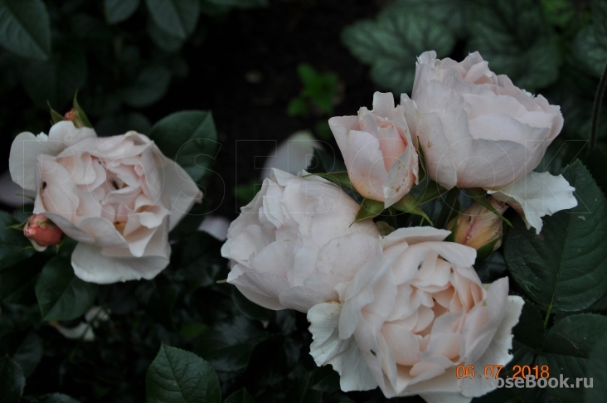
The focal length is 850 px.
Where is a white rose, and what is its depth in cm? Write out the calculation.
Pixel: (105, 197)
Opposite edges: (19, 134), (170, 249)
Size in pixels = sqrt((170 - 19)**2 + (249 - 134)**2) = 190 px
True size ~ 10.1 cm
Depth = focal length * true size / size in pixels = 850 * 10.1 / 190 = 45.2 cm
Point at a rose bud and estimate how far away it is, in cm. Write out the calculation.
Pixel: (378, 150)
Opposite edges: (366, 108), (393, 203)
Size in pixels = sqrt((393 - 366)**2 + (203 - 108)**2) = 99 px
True size ~ 4.3 cm
Depth = focal length * true size / size in pixels = 850 * 4.3 / 99 = 36.9 cm
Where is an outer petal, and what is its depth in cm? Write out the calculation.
Pixel: (496, 348)
Opposite edges: (473, 396), (521, 298)
Size in pixels = sqrt((521 - 473)**2 + (396 - 298)**2) = 109 px
True size ~ 4.5 cm
Depth = focal length * true size / size in pixels = 850 * 4.5 / 109 = 35.1 cm
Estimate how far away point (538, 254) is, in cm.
39.8
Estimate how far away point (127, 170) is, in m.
0.453
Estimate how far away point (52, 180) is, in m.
0.438
